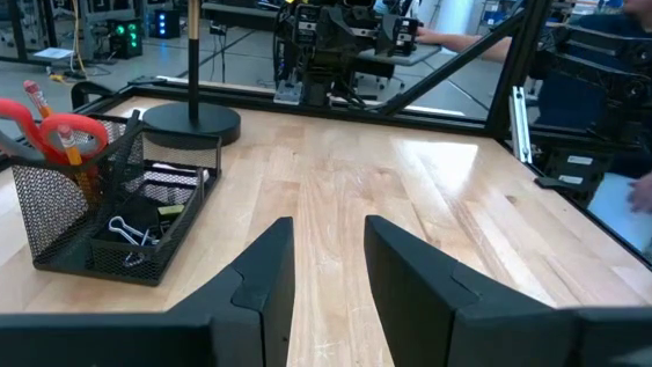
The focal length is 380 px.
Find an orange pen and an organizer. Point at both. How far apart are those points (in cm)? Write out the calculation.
Orange pen: at (33, 89), depth ~ 23.4 cm
Organizer: at (146, 176), depth ~ 37.3 cm
Offset in the image plane ~ 6.2 cm
Depth offset = 37.3 - 23.4 = 13.9 cm
Total distance = sqrt(offset in the image plane**2 + depth offset**2) = sqrt(6.2**2 + 13.9**2) = 15.2 cm
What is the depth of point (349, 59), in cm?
71.8
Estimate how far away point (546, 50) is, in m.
0.69
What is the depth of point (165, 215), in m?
0.35
